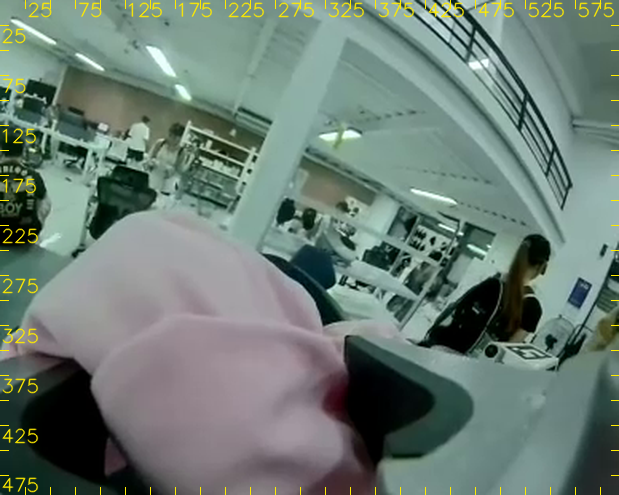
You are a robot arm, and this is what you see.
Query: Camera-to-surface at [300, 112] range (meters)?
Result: 1.58
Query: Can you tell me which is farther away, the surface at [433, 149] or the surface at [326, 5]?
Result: surface at [433, 149]
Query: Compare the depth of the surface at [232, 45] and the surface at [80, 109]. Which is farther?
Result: surface at [80, 109]
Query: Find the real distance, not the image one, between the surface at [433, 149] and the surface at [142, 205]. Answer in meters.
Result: 3.92
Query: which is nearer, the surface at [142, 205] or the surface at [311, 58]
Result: surface at [311, 58]
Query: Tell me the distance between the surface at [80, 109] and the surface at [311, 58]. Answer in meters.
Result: 6.27
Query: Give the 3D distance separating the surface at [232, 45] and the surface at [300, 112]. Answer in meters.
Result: 2.00
